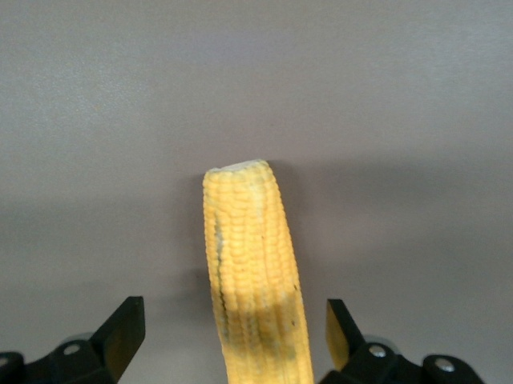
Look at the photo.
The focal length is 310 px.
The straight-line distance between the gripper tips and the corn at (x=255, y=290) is 2 centimetres.
